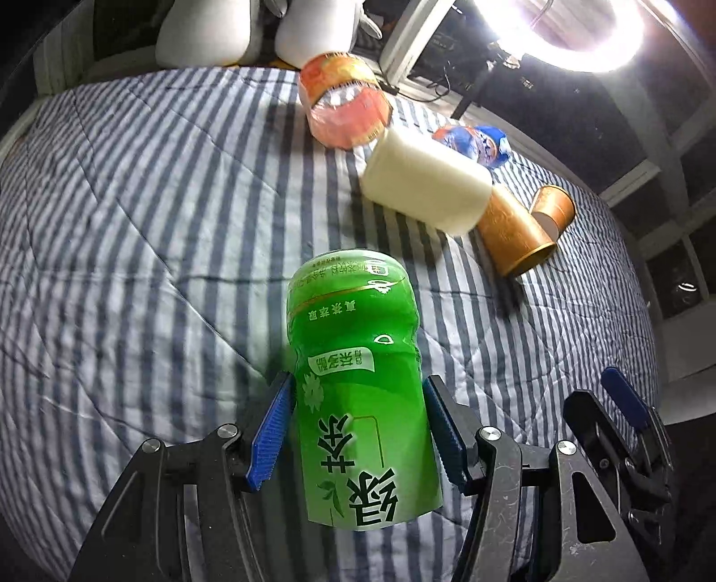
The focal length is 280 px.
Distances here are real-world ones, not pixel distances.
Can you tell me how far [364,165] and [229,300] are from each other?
18.5 cm

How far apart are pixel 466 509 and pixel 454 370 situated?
0.121 meters

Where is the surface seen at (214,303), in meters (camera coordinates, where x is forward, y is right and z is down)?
(0.160, -0.093, -0.001)

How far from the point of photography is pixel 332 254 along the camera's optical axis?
12.2 centimetres

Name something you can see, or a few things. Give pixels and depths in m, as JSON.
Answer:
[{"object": "green cup", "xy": [358, 384], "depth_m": 0.098}, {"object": "striped bedspread", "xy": [134, 268], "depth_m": 0.144}]

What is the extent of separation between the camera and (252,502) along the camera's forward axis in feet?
0.406

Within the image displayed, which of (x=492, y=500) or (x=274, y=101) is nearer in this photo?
(x=492, y=500)

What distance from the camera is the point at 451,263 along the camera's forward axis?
244mm

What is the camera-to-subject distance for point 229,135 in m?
0.209

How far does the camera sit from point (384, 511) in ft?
0.254

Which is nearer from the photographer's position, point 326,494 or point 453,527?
point 326,494

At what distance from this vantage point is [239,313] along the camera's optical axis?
0.164 meters

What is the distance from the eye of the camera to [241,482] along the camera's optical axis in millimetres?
62

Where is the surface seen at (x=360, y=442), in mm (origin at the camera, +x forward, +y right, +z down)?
(89, 0, 49)

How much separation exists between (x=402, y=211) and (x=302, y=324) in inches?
6.37

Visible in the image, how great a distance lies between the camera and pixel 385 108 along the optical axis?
8.54 inches

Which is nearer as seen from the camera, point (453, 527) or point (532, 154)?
point (453, 527)

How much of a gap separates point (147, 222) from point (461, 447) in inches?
9.33
